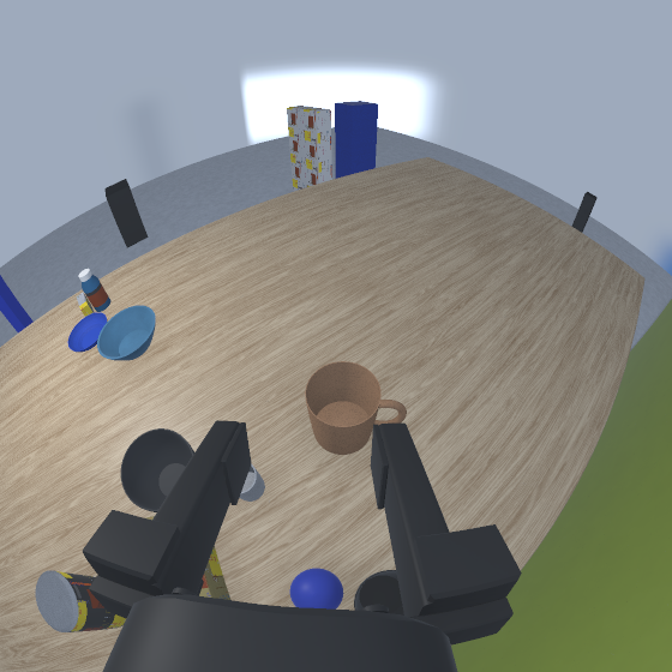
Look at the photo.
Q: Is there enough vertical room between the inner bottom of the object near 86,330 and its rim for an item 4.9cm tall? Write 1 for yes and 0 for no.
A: 0
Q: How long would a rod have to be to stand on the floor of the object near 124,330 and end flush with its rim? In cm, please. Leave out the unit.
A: 3.7
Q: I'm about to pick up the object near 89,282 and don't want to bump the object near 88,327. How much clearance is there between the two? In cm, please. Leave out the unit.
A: 3.4
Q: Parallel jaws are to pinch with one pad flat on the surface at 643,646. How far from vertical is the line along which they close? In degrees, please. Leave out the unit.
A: 90
